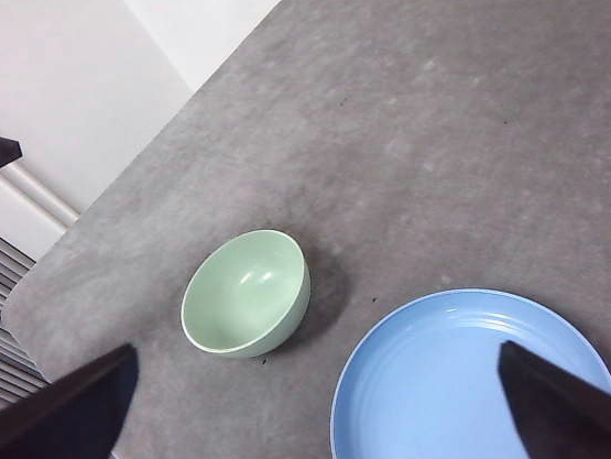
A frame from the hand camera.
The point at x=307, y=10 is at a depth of 0.899 metres.
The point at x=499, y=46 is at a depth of 0.605 metres.
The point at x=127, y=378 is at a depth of 0.118 metres.
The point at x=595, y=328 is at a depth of 0.363 metres.
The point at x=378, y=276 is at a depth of 0.478 metres.
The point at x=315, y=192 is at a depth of 0.596 metres.
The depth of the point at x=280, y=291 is 0.520 metres.
